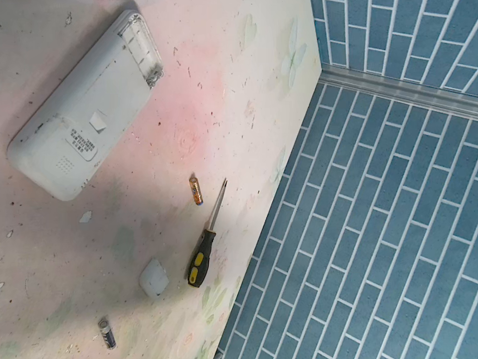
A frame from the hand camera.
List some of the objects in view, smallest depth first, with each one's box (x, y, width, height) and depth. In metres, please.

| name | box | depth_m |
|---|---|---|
| white plastic battery cover | [7, 10, 156, 191] | 0.205 |
| white plastic battery cover | [139, 258, 30, 42] | 0.377 |
| black yellow screwdriver | [188, 180, 39, 107] | 0.466 |

